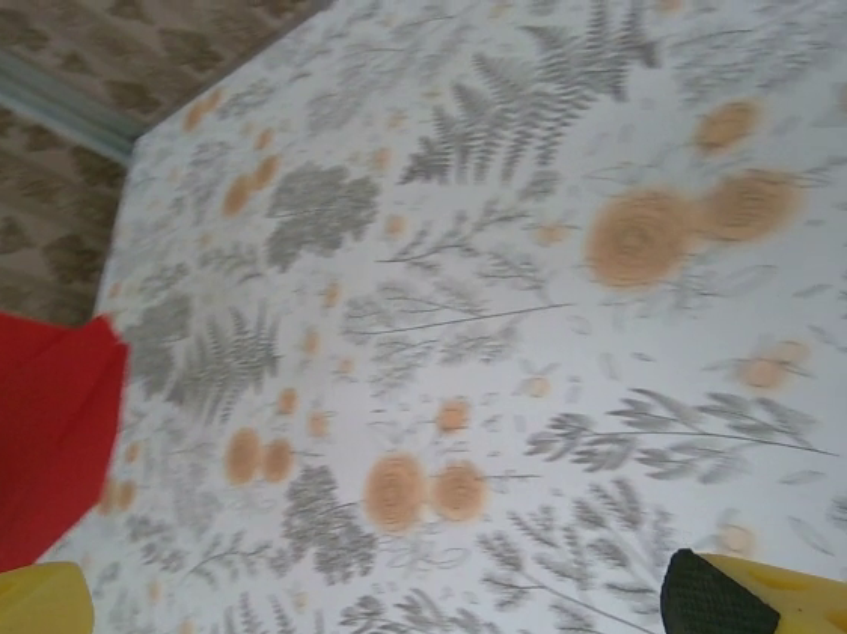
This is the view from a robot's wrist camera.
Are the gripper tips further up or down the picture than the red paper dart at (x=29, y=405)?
down
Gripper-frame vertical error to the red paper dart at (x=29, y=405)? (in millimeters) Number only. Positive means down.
75
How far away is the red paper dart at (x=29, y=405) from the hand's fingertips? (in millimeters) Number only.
270
